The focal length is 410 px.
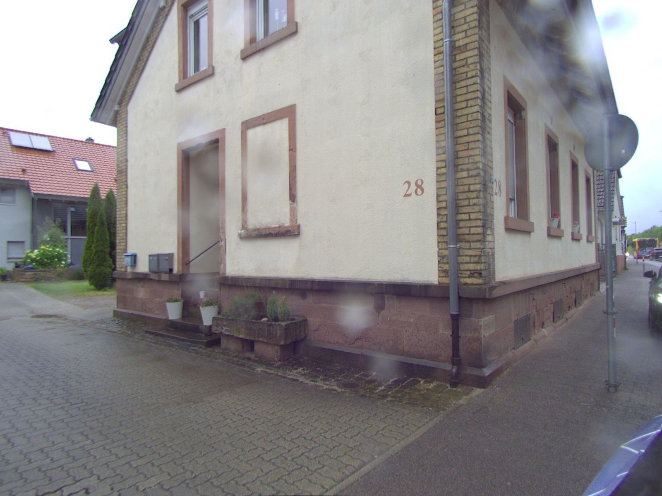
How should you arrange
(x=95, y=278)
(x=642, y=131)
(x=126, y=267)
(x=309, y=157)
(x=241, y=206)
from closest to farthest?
(x=642, y=131) < (x=309, y=157) < (x=241, y=206) < (x=126, y=267) < (x=95, y=278)

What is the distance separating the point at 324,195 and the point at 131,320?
620 cm

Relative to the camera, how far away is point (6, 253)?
23.4 metres

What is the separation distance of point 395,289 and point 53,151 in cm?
3100

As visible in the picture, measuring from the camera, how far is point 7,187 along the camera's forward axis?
77.3 ft

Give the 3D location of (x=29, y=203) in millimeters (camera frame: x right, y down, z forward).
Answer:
(-18623, -2648, 24187)

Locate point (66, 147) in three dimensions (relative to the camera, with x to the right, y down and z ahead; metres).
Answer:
(-19.45, -7.14, 28.98)

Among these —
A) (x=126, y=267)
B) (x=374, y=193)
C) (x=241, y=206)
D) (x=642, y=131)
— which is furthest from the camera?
(x=126, y=267)

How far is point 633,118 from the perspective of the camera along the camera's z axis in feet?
14.7

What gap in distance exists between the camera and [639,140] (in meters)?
4.40

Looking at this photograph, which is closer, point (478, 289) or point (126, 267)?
point (478, 289)

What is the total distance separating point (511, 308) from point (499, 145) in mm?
2078

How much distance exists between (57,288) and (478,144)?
18.6m

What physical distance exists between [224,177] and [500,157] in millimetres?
4755

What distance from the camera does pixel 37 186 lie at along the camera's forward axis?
23487 mm

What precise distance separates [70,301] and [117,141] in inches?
253

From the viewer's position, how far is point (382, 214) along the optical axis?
5.64 m

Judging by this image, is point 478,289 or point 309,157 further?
point 309,157

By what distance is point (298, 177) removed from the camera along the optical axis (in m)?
6.56

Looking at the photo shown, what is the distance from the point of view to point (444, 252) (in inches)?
200

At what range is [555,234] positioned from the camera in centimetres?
832

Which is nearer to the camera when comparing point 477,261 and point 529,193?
point 477,261

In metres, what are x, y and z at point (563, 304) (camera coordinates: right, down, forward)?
(4.61, 1.09, 8.49)
